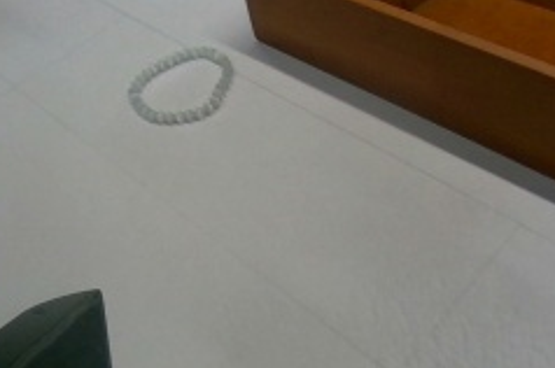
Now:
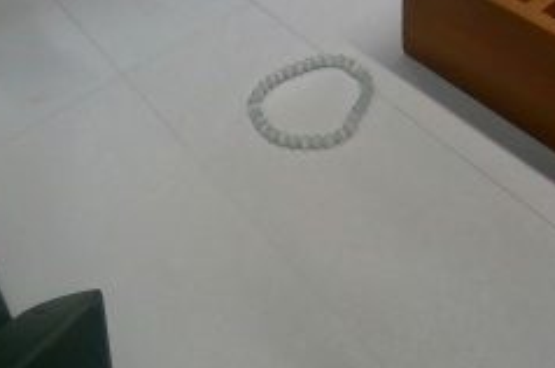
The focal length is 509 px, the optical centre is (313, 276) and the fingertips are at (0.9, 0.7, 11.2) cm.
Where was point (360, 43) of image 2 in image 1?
[219, 36]
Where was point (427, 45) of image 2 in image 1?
[276, 32]
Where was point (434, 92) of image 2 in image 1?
[284, 66]
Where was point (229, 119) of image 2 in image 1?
[114, 109]
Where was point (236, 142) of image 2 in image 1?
[122, 126]
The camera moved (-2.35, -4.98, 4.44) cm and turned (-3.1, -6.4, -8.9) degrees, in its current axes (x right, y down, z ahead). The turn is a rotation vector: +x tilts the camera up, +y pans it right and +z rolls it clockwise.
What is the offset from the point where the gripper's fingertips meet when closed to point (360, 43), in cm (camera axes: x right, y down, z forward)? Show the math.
Match in image 1: (219, 36)
Lens distortion: small
Corrected for the turn = (219, 36) rotated by (3.1, 6.4, 8.9) degrees = (316, -3)
Shift in y = -3 - 43 = -46 px
Pixels from centre = -3 - 276 = -279 px
Depth = (focal length × move down - pixels from centre × move ahead) / shift = (509 × (-4.98) - (-279) × 4.44) / (-46) = (-2534.82 - (-1238.76)) / (-46) = -1296.06 / (-46) = 28.2 cm
Right of the camera = (x - centre x) × depth / focal length = (360 - 313) × 28.2 / 509 = 2.6 cm
Down from the camera = (y - centre y) × depth / focal length = (43 - 276) × 28.2 / 509 = -12.9 cm
Offset = (right, down, depth) - fingertips = (2.6, -12.9, 28.2) - (0.9, 0.7, 11.2) = (1.7, -13.6, 17.0) cm
Between the fingers? no
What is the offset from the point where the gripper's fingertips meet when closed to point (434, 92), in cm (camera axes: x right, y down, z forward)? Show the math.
Match in image 1: (284, 66)
Lens distortion: small
Corrected for the turn = (284, 66) rotated by (3.1, 6.4, 8.9) degrees = (377, 35)
Shift in x = 377 - 434 = -57 px
Pixels from centre = 377 - 313 = 64 px
Depth = (focal length × move right - pixels from centre × move ahead) / shift = (509 × (-2.35) - 64 × 4.44) / (-57) = (-1196.15 - 284.16) / (-57) = -1480.31 / (-57) = 26.0 cm
Right of the camera = (x - centre x) × depth / focal length = (434 - 313) × 26.0 / 509 = 6.2 cm
Down from the camera = (y - centre y) × depth / focal length = (92 - 276) × 26.0 / 509 = -9.4 cm
Offset = (right, down, depth) - fingertips = (6.2, -9.4, 26.0) - (0.9, 0.7, 11.2) = (5.3, -10.1, 14.8) cm
Between the fingers? no
